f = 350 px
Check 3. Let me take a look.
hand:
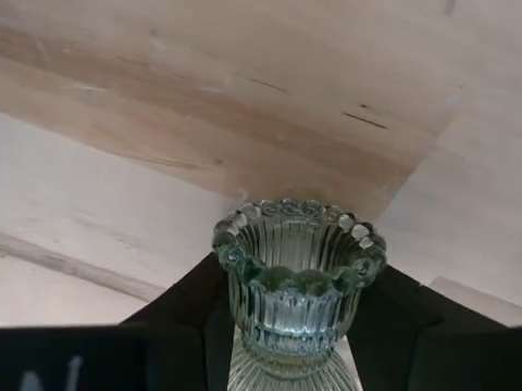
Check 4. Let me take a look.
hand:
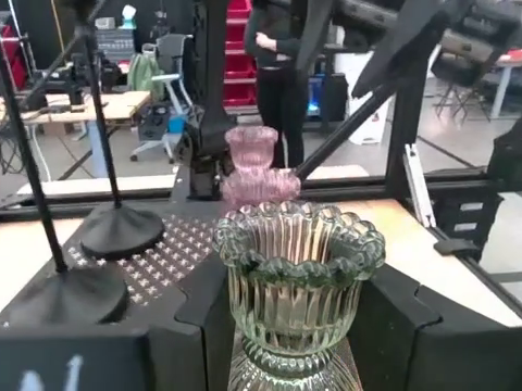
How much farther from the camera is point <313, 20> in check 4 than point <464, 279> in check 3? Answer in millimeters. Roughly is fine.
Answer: 120 millimetres
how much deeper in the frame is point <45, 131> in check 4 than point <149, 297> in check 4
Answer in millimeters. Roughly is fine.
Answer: ~3139 millimetres
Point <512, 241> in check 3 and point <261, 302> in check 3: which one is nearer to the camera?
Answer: point <261, 302> in check 3
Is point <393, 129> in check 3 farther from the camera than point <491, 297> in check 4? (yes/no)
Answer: no
